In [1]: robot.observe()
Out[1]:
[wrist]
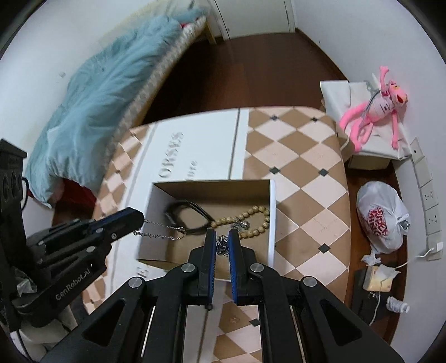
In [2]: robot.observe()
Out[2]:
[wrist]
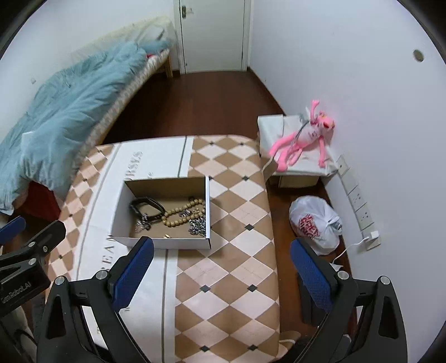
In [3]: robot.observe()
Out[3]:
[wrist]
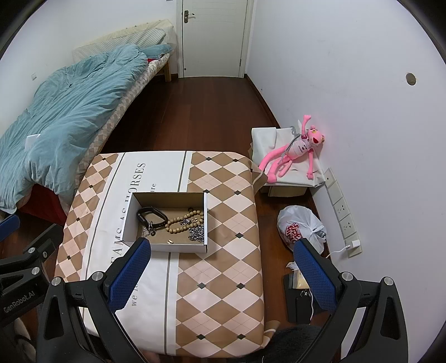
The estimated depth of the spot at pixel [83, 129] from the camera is 0.483 m.
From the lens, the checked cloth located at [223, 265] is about 0.356 m away.
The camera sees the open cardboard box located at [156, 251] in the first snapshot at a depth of 0.249 m.
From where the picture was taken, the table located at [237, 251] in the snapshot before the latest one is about 0.308 m away.
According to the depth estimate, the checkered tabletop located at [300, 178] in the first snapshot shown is 0.255 m from the camera.
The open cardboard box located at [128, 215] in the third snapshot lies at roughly 0.340 m from the camera.
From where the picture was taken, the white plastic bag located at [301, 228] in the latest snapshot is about 0.693 m away.
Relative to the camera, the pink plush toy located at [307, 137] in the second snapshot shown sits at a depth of 0.757 m.
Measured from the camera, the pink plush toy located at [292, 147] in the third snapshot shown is 0.854 m away.
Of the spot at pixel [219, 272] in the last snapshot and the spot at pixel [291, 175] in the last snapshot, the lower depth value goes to the spot at pixel [219, 272] in the last snapshot.
